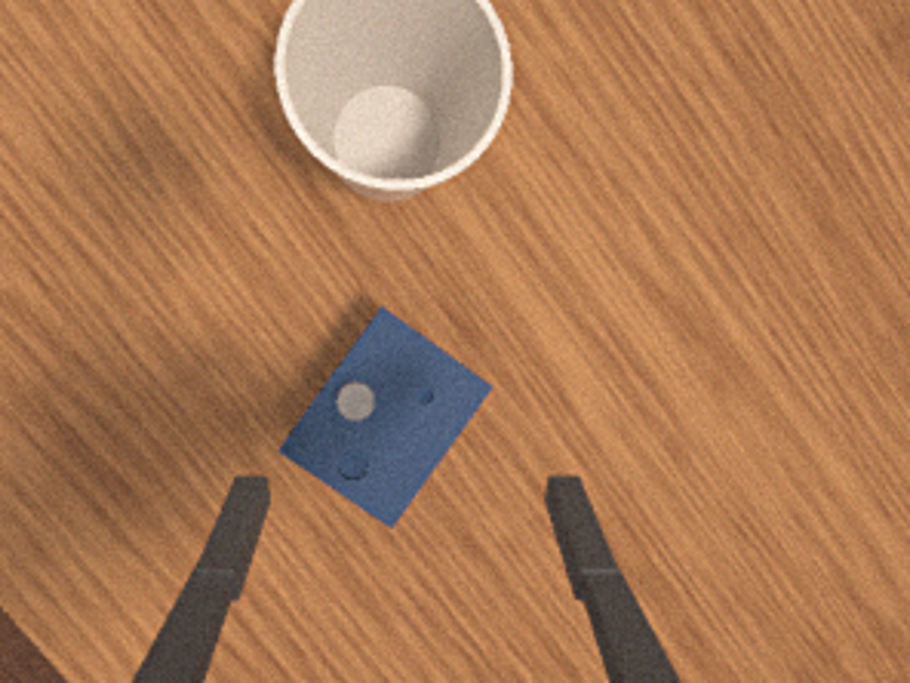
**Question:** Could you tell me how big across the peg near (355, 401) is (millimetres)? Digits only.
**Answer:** 15

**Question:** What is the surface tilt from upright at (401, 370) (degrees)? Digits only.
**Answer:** 90

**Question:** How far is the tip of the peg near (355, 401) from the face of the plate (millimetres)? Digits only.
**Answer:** 8

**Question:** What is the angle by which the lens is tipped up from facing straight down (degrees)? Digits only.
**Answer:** 9

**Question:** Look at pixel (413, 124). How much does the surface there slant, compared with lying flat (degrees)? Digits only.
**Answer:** 1

